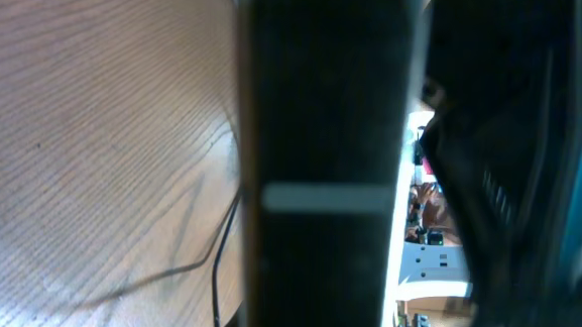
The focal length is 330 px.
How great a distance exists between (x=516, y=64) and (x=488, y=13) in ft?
0.065

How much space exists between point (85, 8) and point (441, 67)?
228mm

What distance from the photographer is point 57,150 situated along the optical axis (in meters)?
0.202

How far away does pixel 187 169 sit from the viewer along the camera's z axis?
31.1 cm

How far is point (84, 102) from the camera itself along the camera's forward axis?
219 millimetres

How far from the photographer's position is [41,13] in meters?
0.196

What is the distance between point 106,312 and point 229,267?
0.507ft

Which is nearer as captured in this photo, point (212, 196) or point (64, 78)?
point (64, 78)

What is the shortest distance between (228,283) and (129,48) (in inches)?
10.13

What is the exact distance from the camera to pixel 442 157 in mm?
105

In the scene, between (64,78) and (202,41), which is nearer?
(64,78)

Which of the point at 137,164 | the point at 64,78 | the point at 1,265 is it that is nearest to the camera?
the point at 1,265

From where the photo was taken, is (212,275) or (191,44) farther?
(212,275)

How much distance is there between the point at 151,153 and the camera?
0.892ft

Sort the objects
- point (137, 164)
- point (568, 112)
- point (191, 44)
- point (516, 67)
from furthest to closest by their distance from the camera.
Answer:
1. point (191, 44)
2. point (137, 164)
3. point (516, 67)
4. point (568, 112)

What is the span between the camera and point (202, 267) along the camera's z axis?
12.93 inches

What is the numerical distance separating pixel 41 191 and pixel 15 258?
0.038 metres

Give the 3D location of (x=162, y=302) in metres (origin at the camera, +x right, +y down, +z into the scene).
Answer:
(-0.030, 0.032, 0.077)

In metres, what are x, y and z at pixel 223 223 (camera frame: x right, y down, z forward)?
(-0.074, 0.066, 0.364)

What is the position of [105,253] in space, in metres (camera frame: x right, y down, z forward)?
(-0.128, 0.062, 0.230)

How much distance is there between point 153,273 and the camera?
0.270m

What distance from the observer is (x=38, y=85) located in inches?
7.60

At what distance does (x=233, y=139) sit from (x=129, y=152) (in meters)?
0.149
